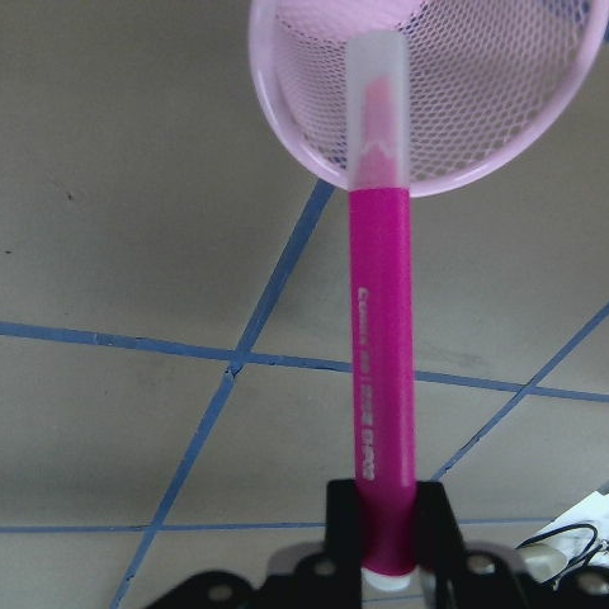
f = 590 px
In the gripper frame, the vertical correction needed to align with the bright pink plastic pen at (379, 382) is 1.6 inches up.
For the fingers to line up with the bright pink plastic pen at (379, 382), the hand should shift 0.1 inches to the left.
